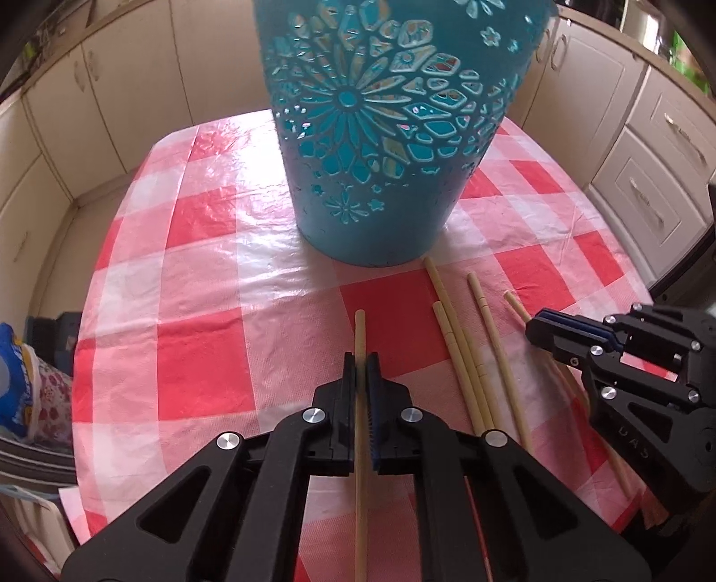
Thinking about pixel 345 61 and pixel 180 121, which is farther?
pixel 180 121

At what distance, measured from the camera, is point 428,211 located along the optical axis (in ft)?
0.409

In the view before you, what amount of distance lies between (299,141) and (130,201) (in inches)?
8.00

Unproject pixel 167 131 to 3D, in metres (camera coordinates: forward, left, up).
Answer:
(0.733, 0.720, 0.607)

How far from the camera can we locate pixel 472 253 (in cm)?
17.3

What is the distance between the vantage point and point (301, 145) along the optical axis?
0.101m

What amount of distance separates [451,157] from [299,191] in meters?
0.075

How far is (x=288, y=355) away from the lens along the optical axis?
130 mm

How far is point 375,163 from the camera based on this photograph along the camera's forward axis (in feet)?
0.314

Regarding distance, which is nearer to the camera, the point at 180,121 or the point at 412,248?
the point at 412,248

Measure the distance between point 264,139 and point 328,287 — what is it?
0.596 ft

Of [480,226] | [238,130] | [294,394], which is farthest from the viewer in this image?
[238,130]

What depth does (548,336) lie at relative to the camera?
122 millimetres

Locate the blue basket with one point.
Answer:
(385, 147)

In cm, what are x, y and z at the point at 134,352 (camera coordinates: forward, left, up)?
(11.8, 12.8, -3.5)

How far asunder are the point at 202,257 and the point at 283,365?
9.0cm

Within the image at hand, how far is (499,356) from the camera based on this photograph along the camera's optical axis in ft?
0.444

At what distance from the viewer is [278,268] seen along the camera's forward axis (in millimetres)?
156
